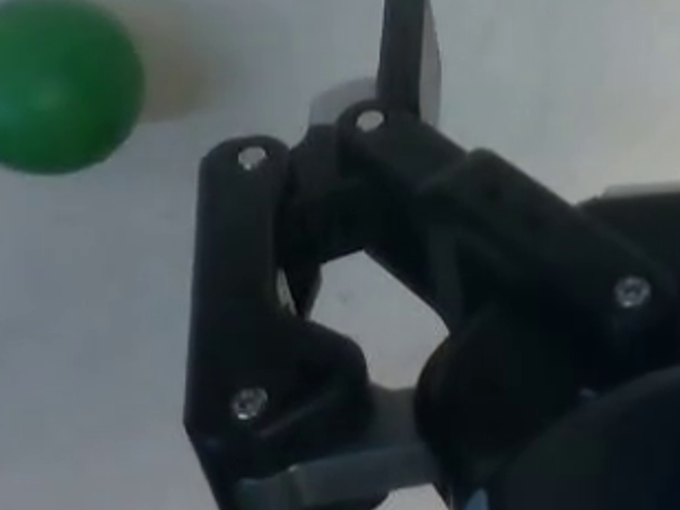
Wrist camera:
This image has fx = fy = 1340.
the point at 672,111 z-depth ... 36 centimetres
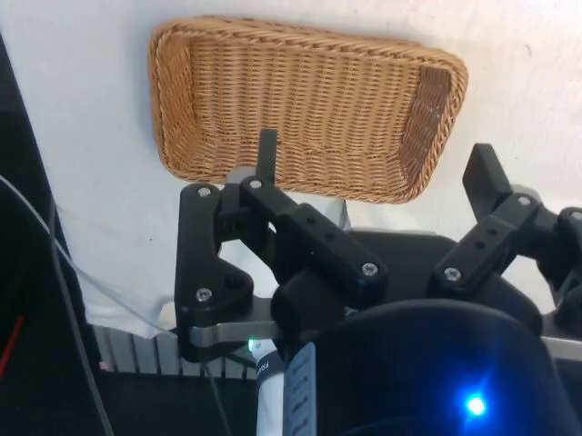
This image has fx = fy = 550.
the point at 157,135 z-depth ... 57 centimetres
